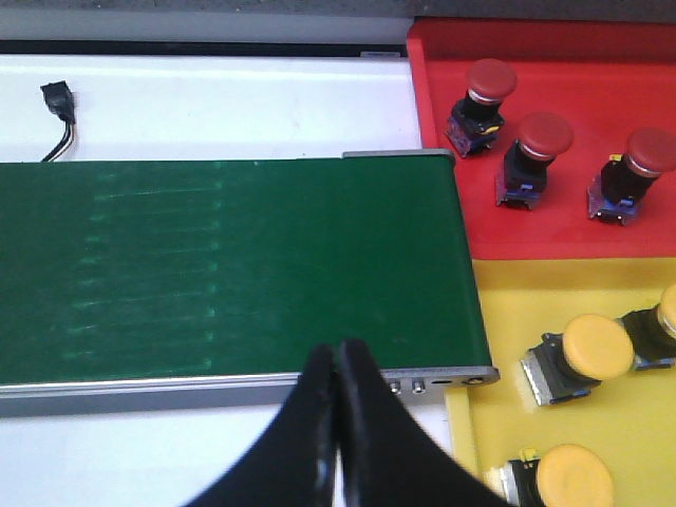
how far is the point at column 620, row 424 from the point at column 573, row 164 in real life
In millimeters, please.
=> about 213 mm
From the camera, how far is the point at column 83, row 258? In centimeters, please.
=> about 31.8 cm
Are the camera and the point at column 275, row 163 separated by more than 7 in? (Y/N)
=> Y
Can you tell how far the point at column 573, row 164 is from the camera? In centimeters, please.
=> about 44.8 cm
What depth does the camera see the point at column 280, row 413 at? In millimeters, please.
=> about 84 mm
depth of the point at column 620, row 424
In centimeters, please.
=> about 34.3 cm
